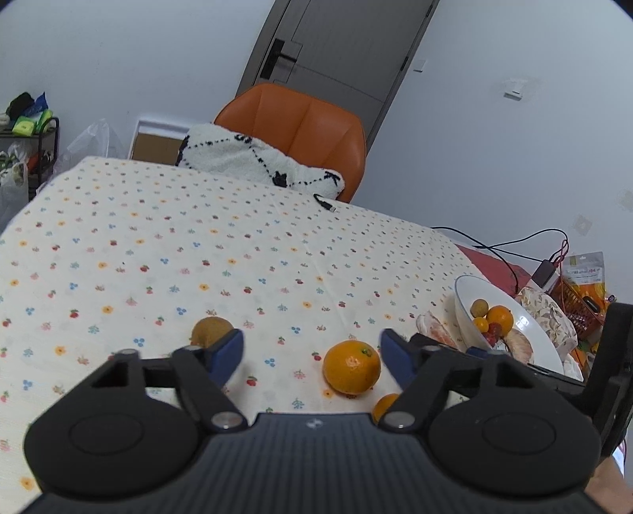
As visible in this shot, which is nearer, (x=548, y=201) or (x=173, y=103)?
(x=548, y=201)

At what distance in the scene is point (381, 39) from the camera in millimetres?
1300

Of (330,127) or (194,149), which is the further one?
(330,127)

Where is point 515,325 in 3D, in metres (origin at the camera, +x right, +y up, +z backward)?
(0.295, -0.090, -0.351)

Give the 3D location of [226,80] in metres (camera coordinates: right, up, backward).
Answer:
(-0.450, 0.948, -1.257)

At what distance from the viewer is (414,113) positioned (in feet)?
4.556

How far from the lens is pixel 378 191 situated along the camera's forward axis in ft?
5.333

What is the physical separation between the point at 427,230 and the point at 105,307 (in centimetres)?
58.6

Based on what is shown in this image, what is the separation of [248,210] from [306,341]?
0.653 feet

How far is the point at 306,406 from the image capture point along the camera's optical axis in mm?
170

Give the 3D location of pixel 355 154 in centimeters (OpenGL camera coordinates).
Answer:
(12.1, 32.1, -81.4)

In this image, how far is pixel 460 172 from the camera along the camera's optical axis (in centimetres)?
111.8

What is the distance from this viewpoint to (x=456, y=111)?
1132 mm

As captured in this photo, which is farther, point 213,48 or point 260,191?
point 213,48

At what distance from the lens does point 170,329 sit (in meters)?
0.175

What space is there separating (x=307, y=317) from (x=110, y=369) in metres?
0.178

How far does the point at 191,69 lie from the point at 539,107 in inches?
62.18

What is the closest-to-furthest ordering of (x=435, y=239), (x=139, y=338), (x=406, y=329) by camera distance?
(x=139, y=338) → (x=406, y=329) → (x=435, y=239)

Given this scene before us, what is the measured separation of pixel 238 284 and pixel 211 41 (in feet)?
4.879

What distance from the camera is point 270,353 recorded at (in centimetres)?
19.5

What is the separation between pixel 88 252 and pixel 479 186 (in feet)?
4.060

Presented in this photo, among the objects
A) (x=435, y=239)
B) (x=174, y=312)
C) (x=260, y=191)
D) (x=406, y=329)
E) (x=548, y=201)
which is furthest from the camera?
(x=548, y=201)

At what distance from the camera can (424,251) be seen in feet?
1.567
